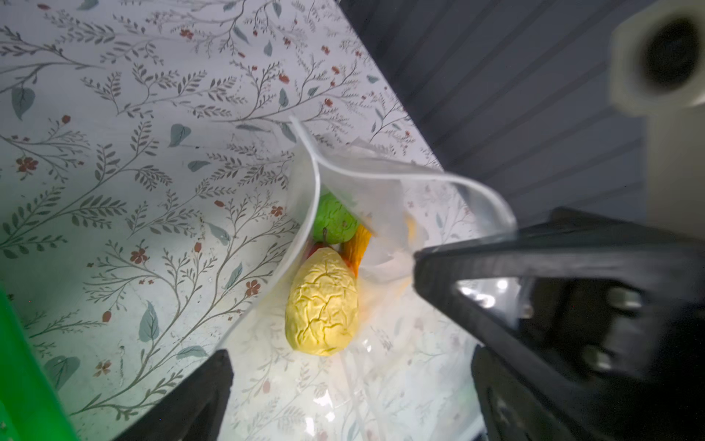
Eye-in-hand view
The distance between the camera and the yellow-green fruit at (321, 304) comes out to 7.8 in.
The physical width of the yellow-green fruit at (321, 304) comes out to 2.3 in.
